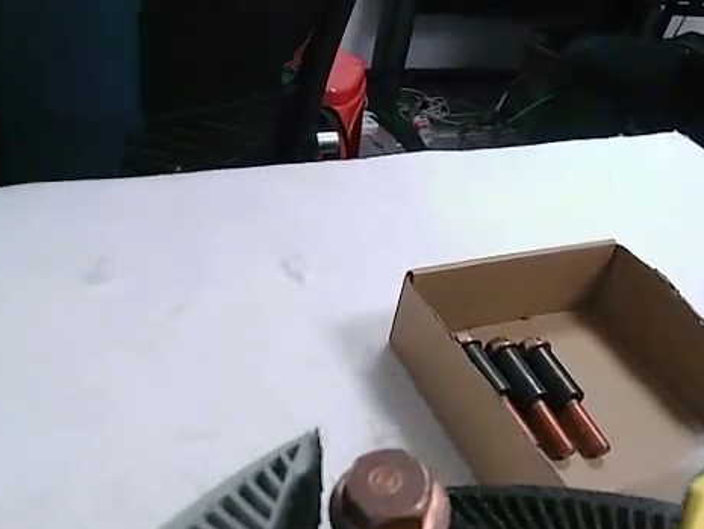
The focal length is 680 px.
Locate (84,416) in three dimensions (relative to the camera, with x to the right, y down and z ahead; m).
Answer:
(-0.122, 0.069, 0.311)

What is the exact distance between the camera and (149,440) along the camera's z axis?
0.306 meters

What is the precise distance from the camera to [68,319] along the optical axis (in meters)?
0.358

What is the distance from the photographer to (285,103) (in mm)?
768

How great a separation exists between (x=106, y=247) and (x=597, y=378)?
0.295 meters

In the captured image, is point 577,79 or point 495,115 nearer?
point 577,79

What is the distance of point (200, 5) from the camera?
0.585 metres

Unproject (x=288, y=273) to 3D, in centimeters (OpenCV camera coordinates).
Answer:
(-3.9, 0.6, 41.7)

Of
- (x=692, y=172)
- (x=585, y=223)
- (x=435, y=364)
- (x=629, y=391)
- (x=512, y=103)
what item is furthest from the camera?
(x=512, y=103)

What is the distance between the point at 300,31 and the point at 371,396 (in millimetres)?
458

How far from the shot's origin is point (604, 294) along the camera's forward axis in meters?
0.425

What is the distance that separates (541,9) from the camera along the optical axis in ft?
7.205

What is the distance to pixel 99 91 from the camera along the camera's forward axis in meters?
0.480

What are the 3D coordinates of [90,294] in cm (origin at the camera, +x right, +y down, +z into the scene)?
(-14.2, 1.7, 37.5)

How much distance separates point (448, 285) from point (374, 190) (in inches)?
6.47

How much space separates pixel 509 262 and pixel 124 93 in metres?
0.298

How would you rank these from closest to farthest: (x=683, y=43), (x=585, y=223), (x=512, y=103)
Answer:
(x=585, y=223) < (x=683, y=43) < (x=512, y=103)

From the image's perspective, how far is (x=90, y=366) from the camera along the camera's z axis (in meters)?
0.335

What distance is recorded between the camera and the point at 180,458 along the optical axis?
30.0 cm

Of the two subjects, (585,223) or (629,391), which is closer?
(629,391)

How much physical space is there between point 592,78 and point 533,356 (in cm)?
163.3

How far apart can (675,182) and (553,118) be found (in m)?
1.476

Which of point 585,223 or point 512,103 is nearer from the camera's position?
point 585,223
